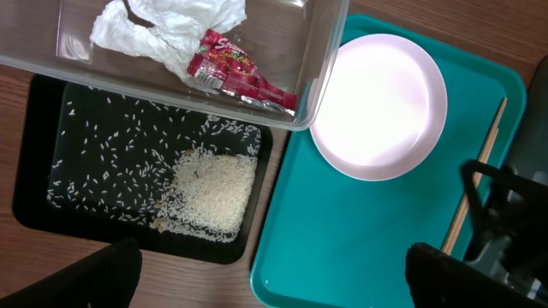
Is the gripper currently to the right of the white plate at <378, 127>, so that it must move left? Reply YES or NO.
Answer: NO
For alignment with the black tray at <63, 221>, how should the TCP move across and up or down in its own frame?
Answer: Left 269 millimetres, down 158 millimetres
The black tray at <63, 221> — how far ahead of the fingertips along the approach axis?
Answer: Approx. 206 millimetres
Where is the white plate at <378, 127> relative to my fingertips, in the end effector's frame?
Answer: Right 139 millimetres, down 59 millimetres, forward 284 millimetres
